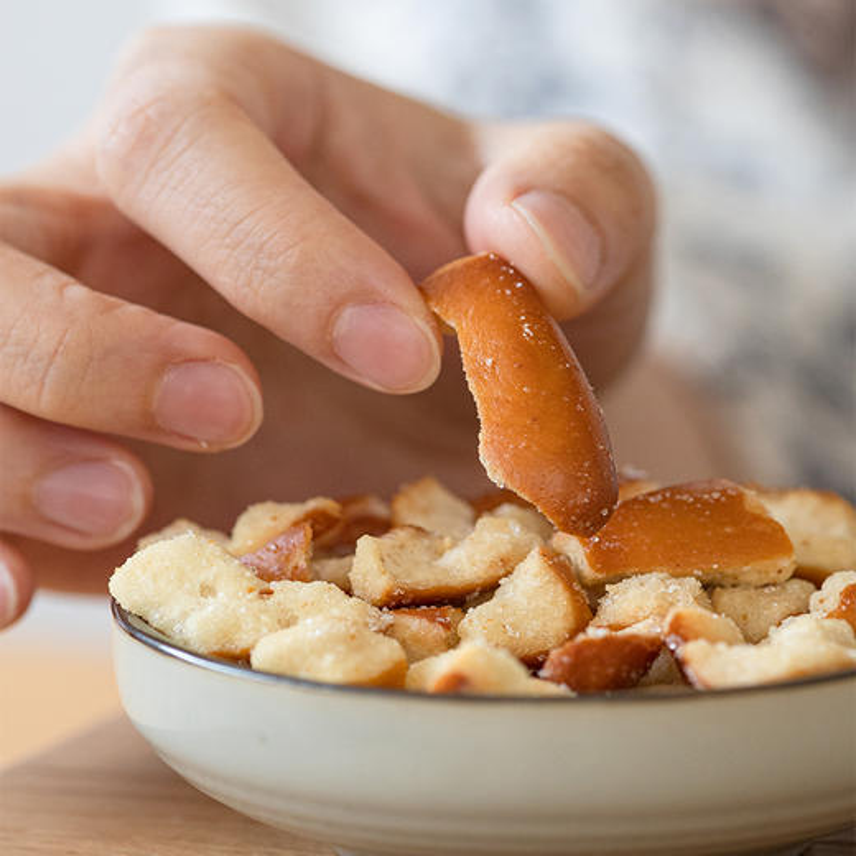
**Question:** What width must the gripper clear to close on the crispy snack chip near [527, 392] in mm?
**Answer:** ~14 millimetres

**Question:** I'm curious how long the crispy snack chip near [527, 392] is. In mm, please.
**Answer:** ~38 millimetres

**Question:** The crispy snack chip near [527, 392] — depth in mm?
**Answer:** ~242 millimetres

